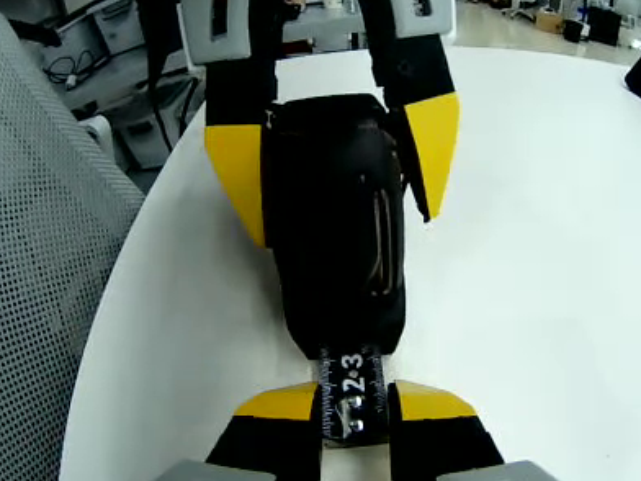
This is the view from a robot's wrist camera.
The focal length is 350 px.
**What is the depth value of the spot at x=561, y=342? I need it in centimeters. No need to be exact. Digits only.**
12

**How far into the scene is the spot at x=71, y=251, counting from the camera? I need it in centimeters. No need to be exact. Digits only.**
19

**What depth would a depth sensor at the camera report for the spot at x=336, y=421? I need it in centimeters. No need to be exact. Digits only.**
11

